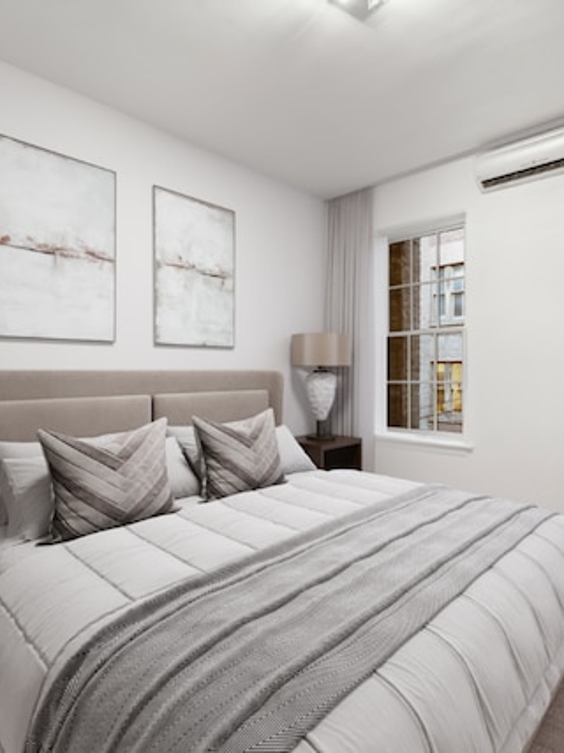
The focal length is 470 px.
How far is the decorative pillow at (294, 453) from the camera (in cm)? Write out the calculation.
Edge pixels: (276, 427), (306, 472)
Physical span ≈ 34.7 cm
Span in the image = √((306 - 276)² + (472 - 427)²) = 54 px
Depth = focal length · physical span / span in the image = 470 · 34.7 / 54 = 302.0 cm
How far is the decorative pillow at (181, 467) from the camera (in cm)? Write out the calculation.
Edge pixels: (171, 436), (188, 498)
Physical span ≈ 34.7 cm
Span in the image = √((188 - 171)² + (498 - 436)²) = 64 px
Depth = focal length · physical span / span in the image = 470 · 34.7 / 64 = 254.8 cm
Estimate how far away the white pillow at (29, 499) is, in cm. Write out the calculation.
Edge pixels: (23, 457), (33, 540)
Physical span ≈ 35.7 cm
Span in the image = √((33 - 23)² + (540 - 457)²) = 84 px
Depth = focal length · physical span / span in the image = 470 · 35.7 / 84 = 199.8 cm
